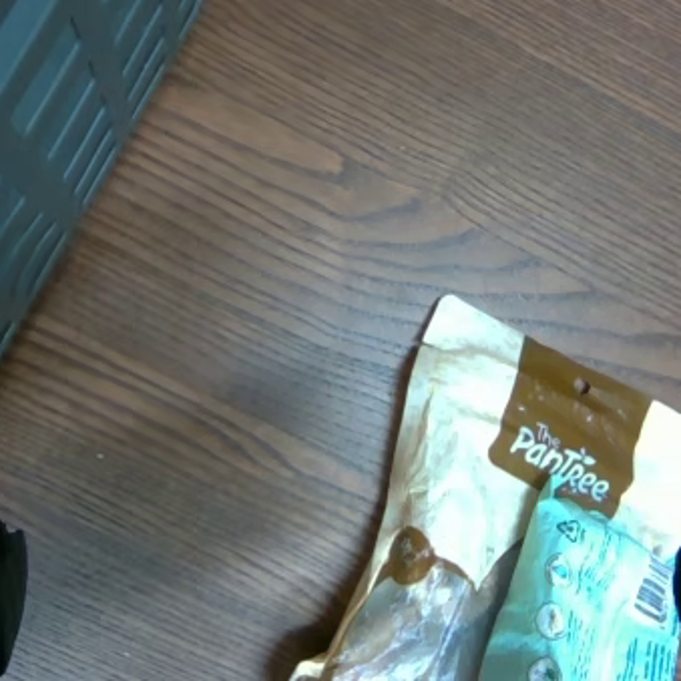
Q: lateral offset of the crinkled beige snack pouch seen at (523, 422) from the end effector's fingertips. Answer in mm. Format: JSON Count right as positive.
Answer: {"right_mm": 84}
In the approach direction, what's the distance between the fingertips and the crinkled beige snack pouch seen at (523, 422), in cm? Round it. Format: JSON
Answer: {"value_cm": 16}
